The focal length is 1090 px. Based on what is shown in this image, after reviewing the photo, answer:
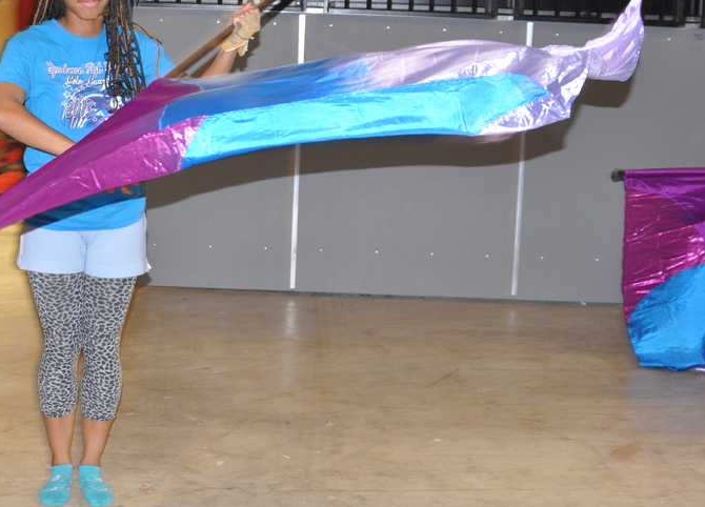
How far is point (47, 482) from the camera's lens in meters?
2.98

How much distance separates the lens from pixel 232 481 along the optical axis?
3167 millimetres

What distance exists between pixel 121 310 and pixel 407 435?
1171mm

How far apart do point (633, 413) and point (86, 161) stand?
7.71 feet

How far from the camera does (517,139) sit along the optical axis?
18.3 ft

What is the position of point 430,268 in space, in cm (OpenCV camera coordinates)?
(41, 8, 568)

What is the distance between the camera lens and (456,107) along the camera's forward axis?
2529mm

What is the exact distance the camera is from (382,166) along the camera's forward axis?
18.3 feet

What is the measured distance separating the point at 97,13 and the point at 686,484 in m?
2.16

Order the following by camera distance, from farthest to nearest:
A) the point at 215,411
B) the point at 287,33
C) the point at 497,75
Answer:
the point at 287,33
the point at 215,411
the point at 497,75

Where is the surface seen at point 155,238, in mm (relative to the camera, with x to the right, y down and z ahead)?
(-1021, -79, 5597)

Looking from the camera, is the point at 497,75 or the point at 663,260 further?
the point at 663,260

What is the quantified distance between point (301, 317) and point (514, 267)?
122 cm

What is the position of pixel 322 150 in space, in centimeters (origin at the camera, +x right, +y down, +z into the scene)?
(-15, -53, 559)

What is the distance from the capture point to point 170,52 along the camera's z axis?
18.0 feet

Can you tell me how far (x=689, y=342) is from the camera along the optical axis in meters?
4.45

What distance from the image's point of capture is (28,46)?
265cm

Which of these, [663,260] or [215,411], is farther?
[663,260]

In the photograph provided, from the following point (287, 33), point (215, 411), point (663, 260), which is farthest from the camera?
point (287, 33)

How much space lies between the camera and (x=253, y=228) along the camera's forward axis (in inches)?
221

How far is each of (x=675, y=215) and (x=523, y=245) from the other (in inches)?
47.9

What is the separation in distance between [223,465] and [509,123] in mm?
1407

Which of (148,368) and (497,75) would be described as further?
(148,368)
